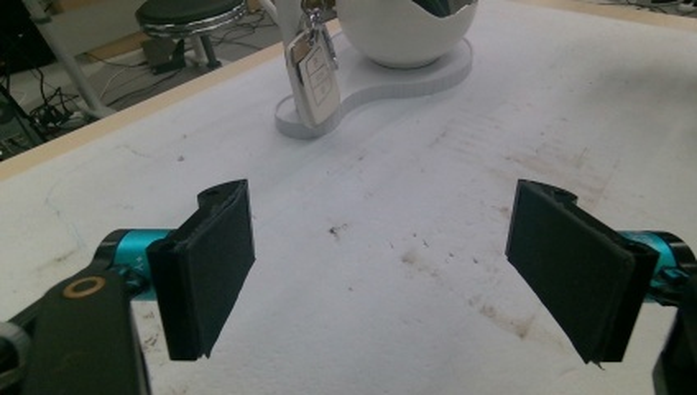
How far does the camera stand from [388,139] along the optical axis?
0.985ft

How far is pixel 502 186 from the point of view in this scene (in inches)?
9.94

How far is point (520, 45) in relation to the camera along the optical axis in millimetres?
417

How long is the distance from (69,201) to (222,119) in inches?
5.48

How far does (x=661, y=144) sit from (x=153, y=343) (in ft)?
1.24

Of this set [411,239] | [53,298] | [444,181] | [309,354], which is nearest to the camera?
[53,298]

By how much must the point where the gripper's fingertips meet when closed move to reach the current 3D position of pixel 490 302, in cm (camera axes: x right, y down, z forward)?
(6.7, 4.9, 7.8)

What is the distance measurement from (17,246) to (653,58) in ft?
1.95

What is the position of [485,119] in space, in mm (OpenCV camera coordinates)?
(120, -69, 313)

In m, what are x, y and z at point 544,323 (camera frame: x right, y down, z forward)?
(0.100, 0.064, 0.181)

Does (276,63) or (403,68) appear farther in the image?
(276,63)

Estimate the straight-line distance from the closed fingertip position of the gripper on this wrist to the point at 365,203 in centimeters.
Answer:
13.6

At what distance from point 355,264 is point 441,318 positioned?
0.06 metres

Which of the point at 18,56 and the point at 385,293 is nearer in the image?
the point at 385,293

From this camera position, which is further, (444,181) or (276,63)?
(276,63)

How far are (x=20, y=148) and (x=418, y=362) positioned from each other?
5.357 feet

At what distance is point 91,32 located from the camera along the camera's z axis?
4.762 ft

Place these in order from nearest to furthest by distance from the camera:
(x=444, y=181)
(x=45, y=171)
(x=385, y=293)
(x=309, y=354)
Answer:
(x=309, y=354) < (x=385, y=293) < (x=444, y=181) < (x=45, y=171)

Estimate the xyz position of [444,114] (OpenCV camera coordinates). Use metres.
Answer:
(0.087, -0.075, 0.322)

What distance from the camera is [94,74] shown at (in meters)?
1.93

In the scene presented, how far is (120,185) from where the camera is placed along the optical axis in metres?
0.28

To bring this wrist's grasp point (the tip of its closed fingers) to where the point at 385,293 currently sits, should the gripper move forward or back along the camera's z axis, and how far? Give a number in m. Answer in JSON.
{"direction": "forward", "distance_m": 0.085}

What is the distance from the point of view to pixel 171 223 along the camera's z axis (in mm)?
247

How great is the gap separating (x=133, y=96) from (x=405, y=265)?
6.361 feet

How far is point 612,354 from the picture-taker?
7.2cm

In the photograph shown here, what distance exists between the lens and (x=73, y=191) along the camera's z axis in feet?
0.91

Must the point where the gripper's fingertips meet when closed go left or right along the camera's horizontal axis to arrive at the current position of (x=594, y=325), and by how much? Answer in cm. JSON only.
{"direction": "right", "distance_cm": 4.2}
